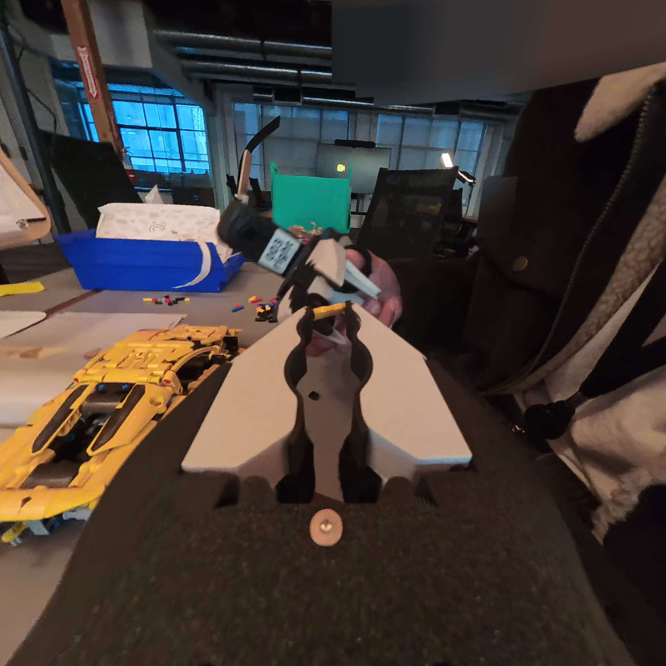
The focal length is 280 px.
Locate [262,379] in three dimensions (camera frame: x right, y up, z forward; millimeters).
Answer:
(-22, -15, 87)

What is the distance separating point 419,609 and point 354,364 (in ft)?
0.257

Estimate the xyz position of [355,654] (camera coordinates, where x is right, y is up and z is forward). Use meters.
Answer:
(0.003, -0.043, 0.037)

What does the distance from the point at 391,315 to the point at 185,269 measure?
0.446m

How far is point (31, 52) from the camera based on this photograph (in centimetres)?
375.8

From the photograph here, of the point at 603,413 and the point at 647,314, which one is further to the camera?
the point at 603,413

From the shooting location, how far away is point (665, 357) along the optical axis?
175 mm

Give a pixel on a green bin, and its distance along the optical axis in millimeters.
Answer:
(310, 205), 1401 millimeters

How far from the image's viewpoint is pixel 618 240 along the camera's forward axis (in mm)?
182

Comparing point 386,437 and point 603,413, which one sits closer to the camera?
point 386,437

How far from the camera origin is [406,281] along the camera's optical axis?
35.6 centimetres

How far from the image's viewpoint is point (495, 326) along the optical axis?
30.7cm

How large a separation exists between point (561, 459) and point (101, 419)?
385 millimetres

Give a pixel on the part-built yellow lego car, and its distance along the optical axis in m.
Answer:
(108, 396), 0.193 m

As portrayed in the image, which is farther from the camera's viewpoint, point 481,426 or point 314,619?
point 481,426

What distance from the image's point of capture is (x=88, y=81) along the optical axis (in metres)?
3.181

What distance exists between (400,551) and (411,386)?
0.147 feet

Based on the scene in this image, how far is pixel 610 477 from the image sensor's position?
21.9cm

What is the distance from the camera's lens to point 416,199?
1.254 meters

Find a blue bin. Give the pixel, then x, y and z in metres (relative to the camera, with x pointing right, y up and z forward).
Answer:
[144,263], at (-0.358, 0.133, 0.531)
